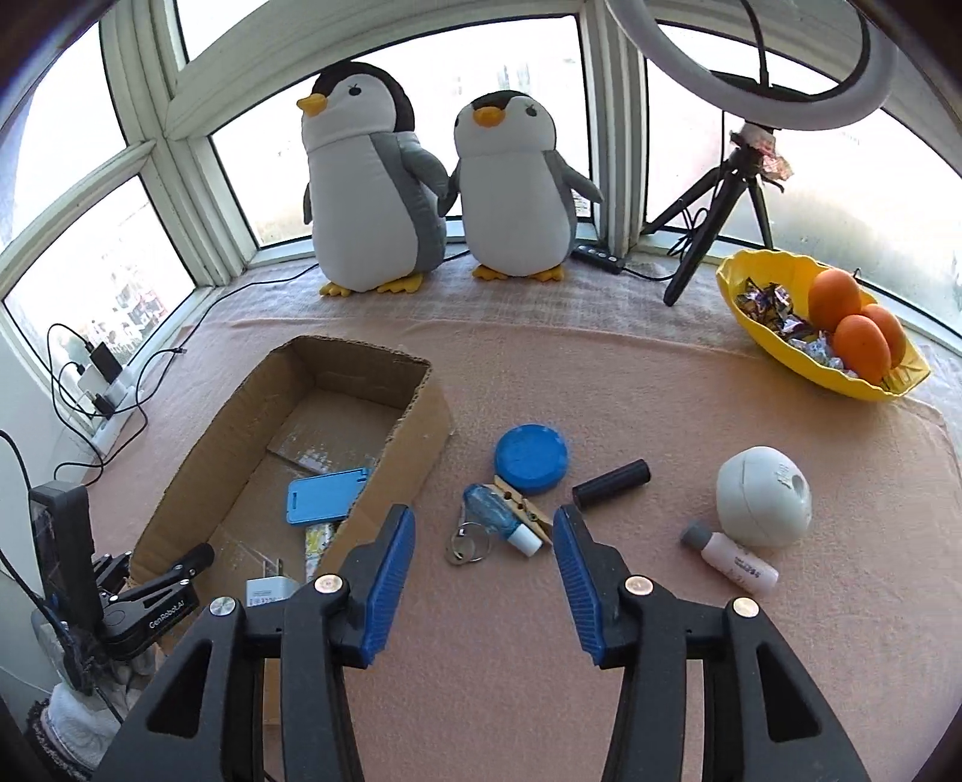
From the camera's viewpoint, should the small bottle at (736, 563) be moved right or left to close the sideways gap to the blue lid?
left
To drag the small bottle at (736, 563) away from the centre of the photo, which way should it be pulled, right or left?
right
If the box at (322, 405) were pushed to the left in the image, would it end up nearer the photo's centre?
no
